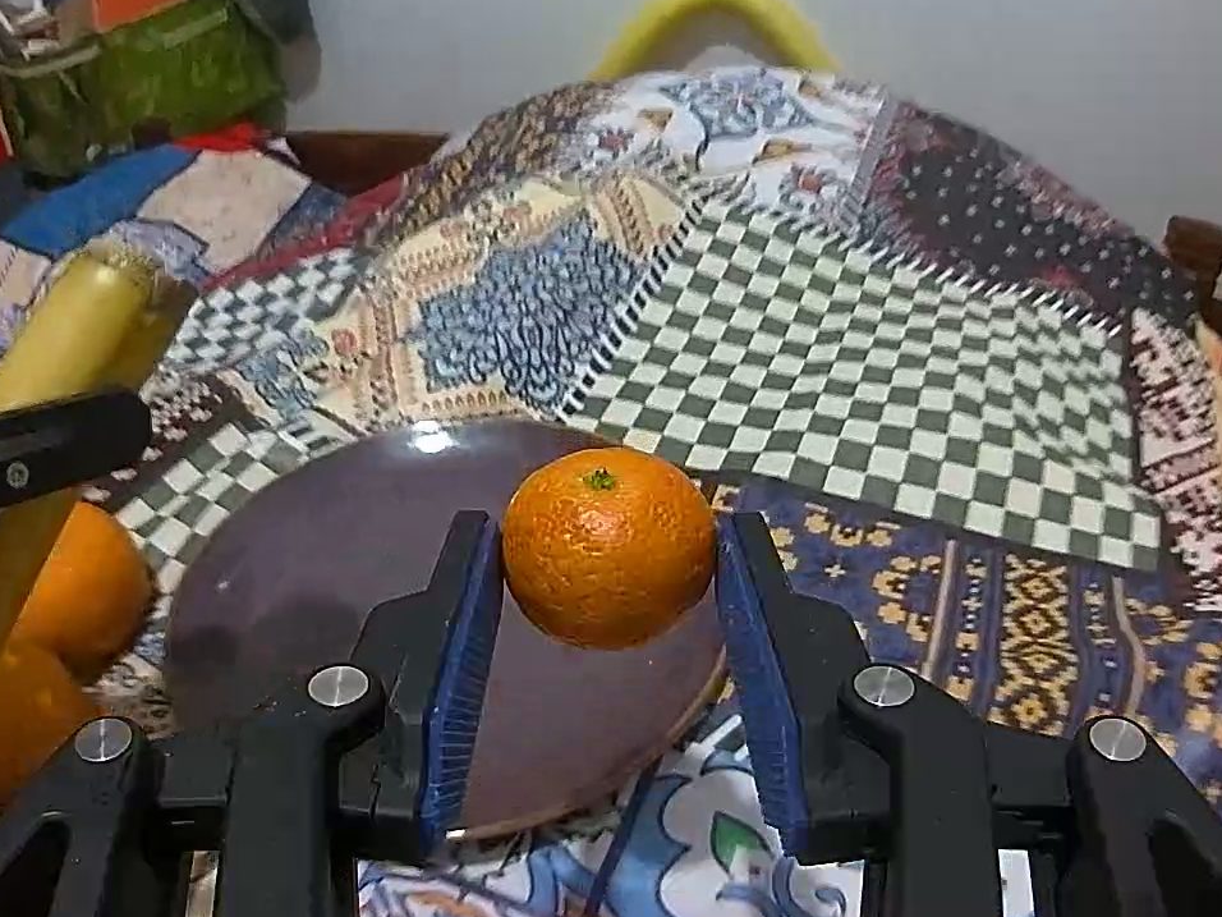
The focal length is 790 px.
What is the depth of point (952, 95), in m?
1.209
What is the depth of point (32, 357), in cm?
14.1
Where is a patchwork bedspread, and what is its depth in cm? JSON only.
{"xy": [812, 292], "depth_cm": 41.6}
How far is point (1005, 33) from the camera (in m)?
1.110
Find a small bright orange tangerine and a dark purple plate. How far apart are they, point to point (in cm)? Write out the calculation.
Small bright orange tangerine: pixel (606, 535), depth ≈ 11.1 cm
Dark purple plate: pixel (272, 604), depth ≈ 25.1 cm
Gap in the image plane ≈ 13.1 cm
Depth gap = 25.1 − 11.1 = 14.0 cm
Distance = √(gap in the image plane² + depth gap²) = √(13.1² + 14.0²) = 19.2 cm
